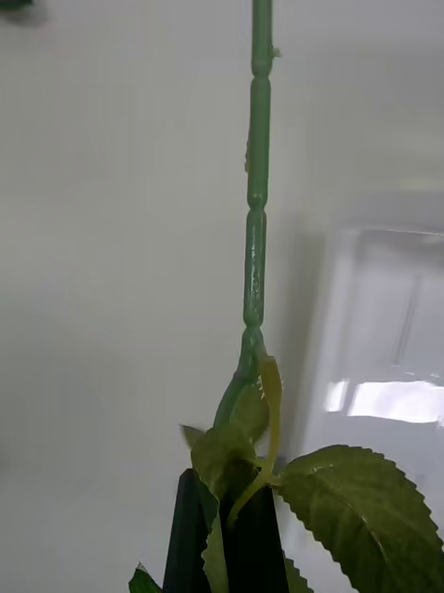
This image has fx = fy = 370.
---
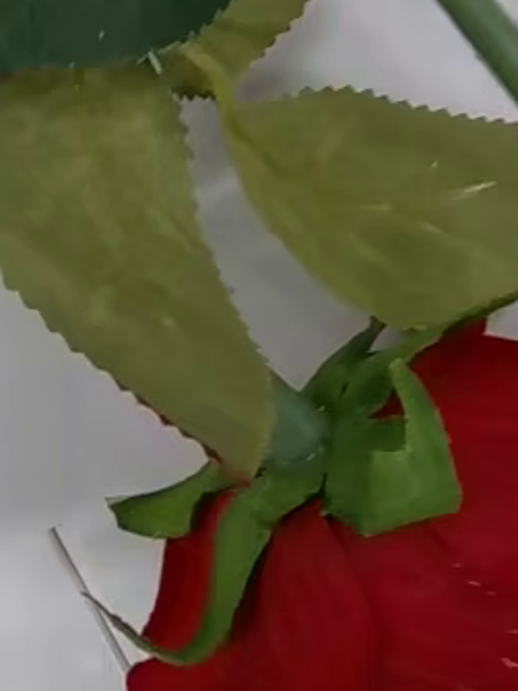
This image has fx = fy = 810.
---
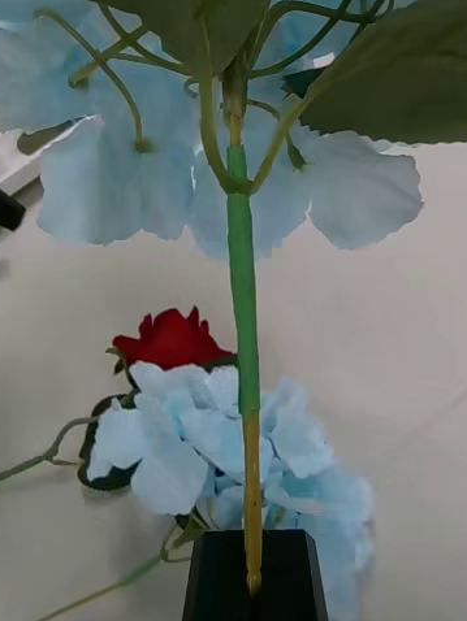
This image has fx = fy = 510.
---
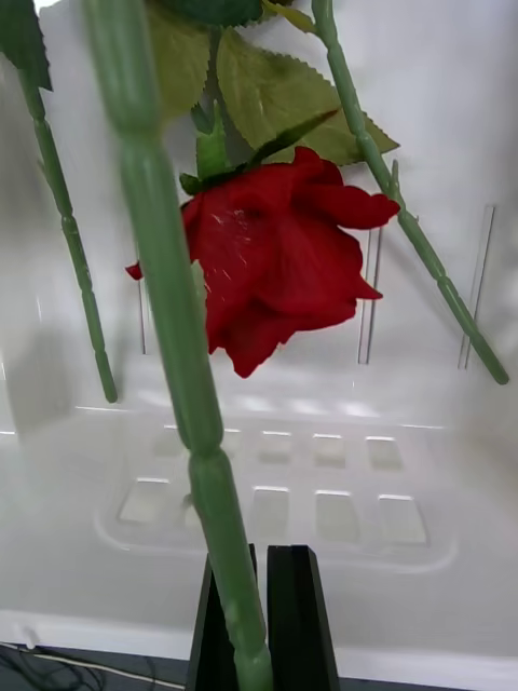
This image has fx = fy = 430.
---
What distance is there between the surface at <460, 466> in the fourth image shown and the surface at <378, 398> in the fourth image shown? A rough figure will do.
Roughly 2 in
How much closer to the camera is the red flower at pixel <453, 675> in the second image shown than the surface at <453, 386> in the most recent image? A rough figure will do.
4 in
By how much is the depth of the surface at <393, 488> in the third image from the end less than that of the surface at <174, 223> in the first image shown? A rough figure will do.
7 in
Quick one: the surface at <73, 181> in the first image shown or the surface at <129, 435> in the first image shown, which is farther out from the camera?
The surface at <129, 435> in the first image shown
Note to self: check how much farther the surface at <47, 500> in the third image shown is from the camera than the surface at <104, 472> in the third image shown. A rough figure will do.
Roughly 4 in
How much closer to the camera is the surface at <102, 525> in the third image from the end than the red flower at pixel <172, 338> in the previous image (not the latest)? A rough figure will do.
7 in
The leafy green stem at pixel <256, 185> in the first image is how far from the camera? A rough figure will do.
Roughly 10 in
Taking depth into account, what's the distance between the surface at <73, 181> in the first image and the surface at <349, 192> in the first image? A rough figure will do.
Roughly 8 in
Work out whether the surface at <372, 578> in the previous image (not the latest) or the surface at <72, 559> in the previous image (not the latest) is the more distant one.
The surface at <72, 559> in the previous image (not the latest)
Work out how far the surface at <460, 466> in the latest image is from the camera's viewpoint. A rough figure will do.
Roughly 7 in
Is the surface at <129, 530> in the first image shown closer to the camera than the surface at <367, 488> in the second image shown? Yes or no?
No
